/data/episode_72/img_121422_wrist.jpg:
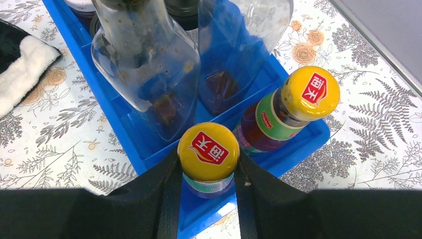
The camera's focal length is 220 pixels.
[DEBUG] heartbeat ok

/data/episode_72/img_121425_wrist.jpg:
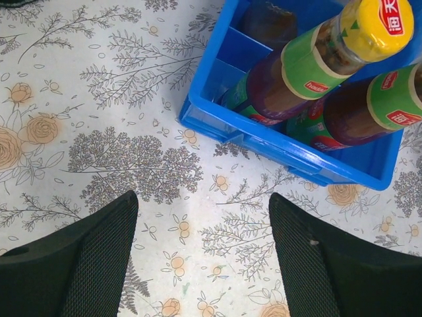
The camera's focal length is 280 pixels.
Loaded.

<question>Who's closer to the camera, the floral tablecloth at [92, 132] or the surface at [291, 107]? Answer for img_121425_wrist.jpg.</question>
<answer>The surface at [291, 107].</answer>
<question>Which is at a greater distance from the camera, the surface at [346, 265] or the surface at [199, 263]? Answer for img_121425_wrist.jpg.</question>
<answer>The surface at [199, 263].</answer>
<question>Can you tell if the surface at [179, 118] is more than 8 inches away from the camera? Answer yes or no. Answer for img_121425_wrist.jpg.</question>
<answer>Yes.</answer>
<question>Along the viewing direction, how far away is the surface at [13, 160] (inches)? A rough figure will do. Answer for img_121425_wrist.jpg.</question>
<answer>10 inches.</answer>
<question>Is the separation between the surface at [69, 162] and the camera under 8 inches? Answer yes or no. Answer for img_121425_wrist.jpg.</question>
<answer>No.</answer>
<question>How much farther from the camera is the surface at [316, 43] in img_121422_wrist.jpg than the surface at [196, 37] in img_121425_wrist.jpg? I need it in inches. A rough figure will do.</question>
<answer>2 inches.</answer>
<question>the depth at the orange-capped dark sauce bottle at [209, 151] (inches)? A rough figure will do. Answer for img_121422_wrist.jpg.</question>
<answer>4 inches.</answer>
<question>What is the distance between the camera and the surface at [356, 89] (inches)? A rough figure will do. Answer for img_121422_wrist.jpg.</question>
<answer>14 inches.</answer>
